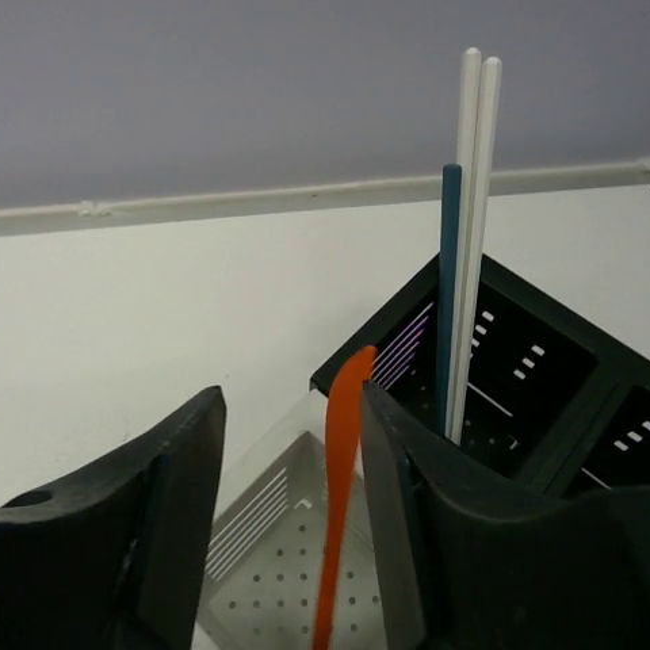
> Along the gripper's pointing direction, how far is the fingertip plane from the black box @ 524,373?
73 mm.
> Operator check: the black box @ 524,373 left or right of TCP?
Right.
